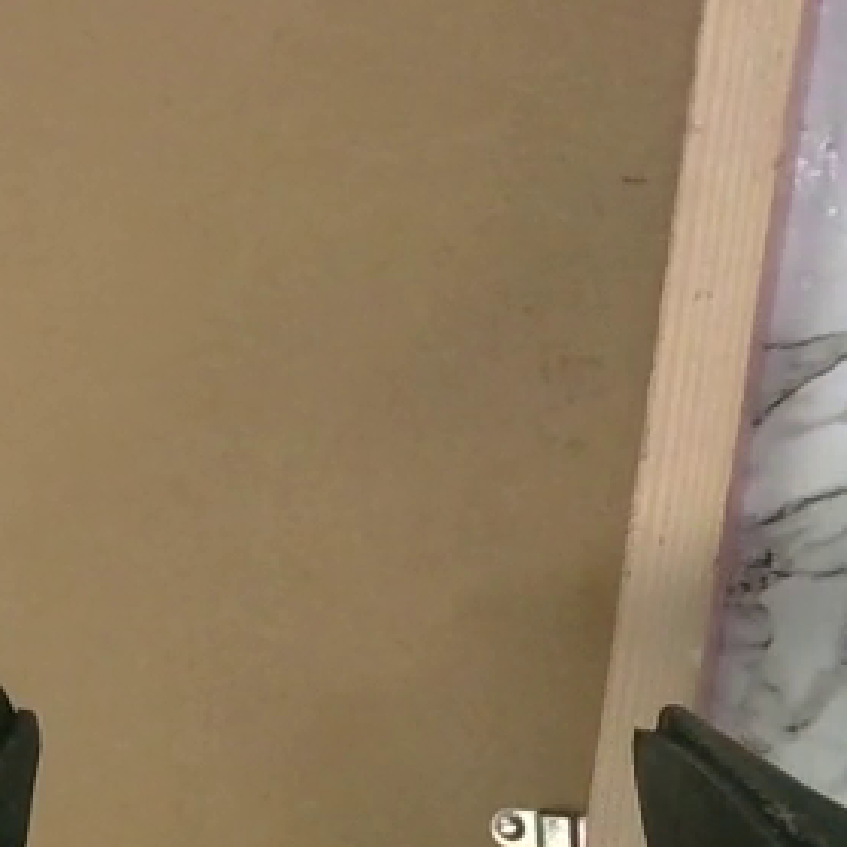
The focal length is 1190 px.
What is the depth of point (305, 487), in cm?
23.0
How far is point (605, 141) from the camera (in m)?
0.197
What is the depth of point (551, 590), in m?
0.212
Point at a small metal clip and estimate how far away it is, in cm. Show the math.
Location: (532, 830)
Edge pixels: (493, 833), (584, 833)
Size in the image = 584 - 493 = 91 px
Physical size ~ 1.8 cm
Distance = focal length * physical size / size in the image = 1190 * 1.8 / 91 = 23.5 cm
